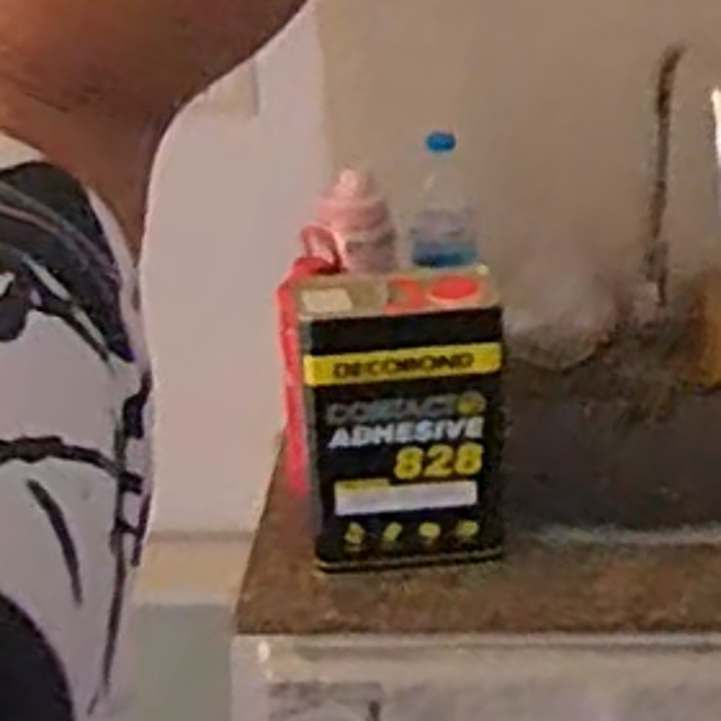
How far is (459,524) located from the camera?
1.295 m

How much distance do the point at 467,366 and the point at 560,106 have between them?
1.561 ft

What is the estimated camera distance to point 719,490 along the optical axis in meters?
1.631

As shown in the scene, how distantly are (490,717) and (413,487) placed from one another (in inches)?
8.63

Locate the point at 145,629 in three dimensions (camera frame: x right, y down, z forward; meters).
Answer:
(-0.275, 0.347, 1.969)

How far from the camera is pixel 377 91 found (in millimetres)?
1623

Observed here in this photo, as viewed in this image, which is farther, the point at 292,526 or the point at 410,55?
the point at 410,55

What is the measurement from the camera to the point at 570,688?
4.292ft

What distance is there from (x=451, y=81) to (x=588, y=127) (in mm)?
155

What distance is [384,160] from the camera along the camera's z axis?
5.339ft

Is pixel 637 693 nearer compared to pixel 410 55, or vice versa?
pixel 637 693

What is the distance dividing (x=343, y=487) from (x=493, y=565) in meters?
0.148

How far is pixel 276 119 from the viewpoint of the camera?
1.728 metres

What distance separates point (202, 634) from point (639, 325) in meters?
0.733

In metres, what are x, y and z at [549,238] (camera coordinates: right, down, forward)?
(0.208, -0.134, 1.640)

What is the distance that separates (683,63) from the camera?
5.128 ft

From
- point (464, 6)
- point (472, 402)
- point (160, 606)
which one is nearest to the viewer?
point (472, 402)

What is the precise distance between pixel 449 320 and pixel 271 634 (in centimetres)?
31.1

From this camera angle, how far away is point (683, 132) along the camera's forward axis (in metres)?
1.598

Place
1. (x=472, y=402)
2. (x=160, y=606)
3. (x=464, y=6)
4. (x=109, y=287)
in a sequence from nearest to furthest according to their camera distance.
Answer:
1. (x=109, y=287)
2. (x=472, y=402)
3. (x=464, y=6)
4. (x=160, y=606)

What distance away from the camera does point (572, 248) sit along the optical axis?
1639mm

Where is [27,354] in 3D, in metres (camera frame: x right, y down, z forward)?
(-0.059, -0.001, 0.274)

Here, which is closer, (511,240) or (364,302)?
(364,302)
